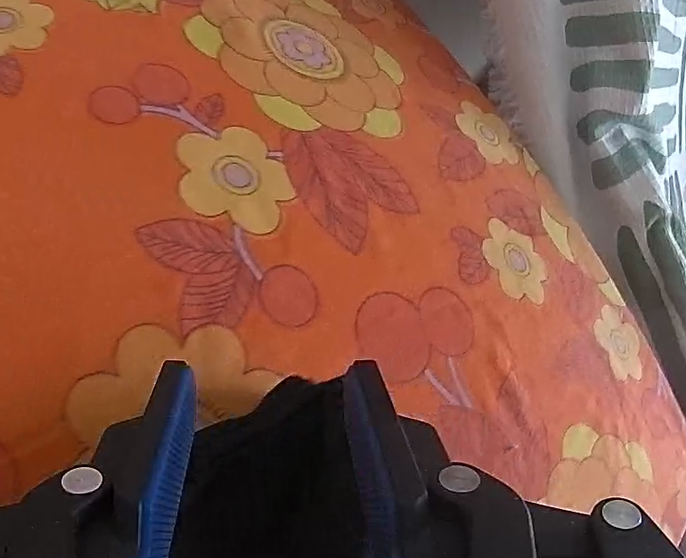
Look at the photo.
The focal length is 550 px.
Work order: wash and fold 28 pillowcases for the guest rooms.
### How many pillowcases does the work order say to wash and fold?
28 pillowcases

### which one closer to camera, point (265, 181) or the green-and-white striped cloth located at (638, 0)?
Of point (265, 181) and the green-and-white striped cloth located at (638, 0), nearest the camera position is point (265, 181).

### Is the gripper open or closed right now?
The gripper is open, with a clear gap between its two fingers.

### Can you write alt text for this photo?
A black and blue gripper hovers near bright fabric printed with retro flowers, leaves and round fruit.

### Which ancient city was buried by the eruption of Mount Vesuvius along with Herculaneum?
Pompeii was buried along with Herculaneum in AD 79.

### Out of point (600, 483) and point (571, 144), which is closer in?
Of point (600, 483) and point (571, 144), the shallower in depth is point (600, 483).

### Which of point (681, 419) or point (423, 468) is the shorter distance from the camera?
In the comparison between point (681, 419) and point (423, 468), the closer to the camera is point (423, 468).

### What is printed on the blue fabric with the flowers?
The flowered fabric is orange, not blue.

